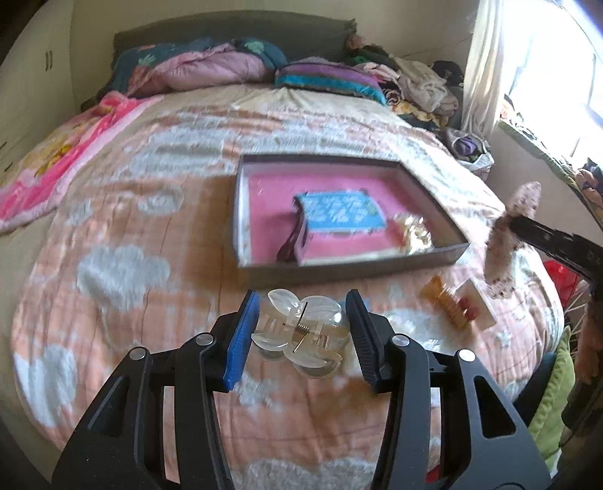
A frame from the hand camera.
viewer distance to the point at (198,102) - 29.4 in
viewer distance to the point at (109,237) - 9.4 in
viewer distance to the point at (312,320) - 4.1 in
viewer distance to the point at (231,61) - 36.4 in
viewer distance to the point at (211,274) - 8.9 in
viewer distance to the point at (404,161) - 20.2 in
